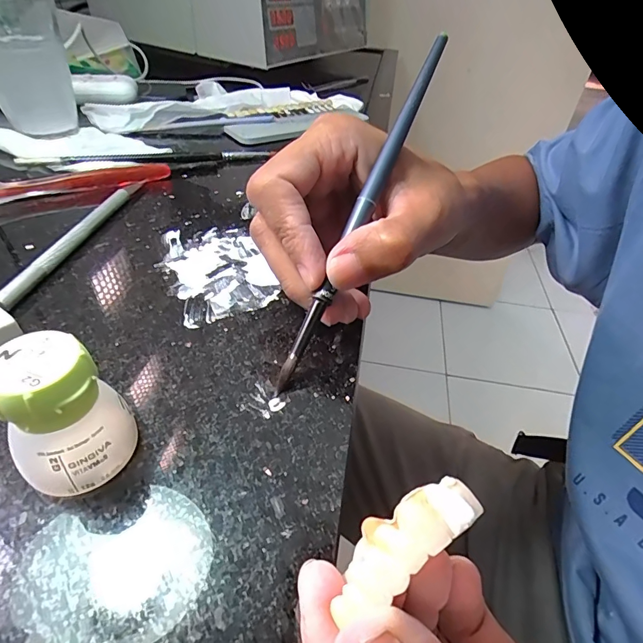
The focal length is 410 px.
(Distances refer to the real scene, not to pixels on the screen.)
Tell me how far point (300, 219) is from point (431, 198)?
0.184ft

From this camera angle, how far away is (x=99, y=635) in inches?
3.91

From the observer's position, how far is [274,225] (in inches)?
6.25

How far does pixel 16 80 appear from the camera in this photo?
33.9 centimetres

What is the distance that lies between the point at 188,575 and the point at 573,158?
35.5 cm

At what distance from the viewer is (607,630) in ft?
0.892

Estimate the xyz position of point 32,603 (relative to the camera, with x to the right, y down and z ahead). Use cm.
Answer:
(-7.3, 7.1, 10.3)

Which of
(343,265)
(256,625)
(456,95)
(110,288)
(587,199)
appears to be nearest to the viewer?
(256,625)

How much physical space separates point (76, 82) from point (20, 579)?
43.3 centimetres

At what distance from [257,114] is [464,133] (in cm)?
81.4

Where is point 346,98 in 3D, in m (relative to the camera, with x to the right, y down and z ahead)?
(0.031, -0.282, 0.515)

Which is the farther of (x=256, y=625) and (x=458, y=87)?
(x=458, y=87)

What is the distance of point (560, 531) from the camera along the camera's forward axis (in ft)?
1.107

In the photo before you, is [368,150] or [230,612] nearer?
[230,612]

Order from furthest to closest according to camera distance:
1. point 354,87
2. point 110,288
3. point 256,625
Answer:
point 354,87 > point 110,288 > point 256,625

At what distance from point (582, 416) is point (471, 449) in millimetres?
185

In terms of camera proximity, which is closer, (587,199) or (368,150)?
(368,150)

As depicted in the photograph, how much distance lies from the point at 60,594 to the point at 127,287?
13.2 cm

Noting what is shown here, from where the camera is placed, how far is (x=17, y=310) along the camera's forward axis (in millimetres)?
181

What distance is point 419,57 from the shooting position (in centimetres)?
94.9

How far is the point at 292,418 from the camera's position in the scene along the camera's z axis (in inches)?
5.89

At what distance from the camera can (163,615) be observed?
103 mm

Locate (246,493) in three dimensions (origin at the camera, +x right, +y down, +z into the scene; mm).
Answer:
(-23, 54, 128)
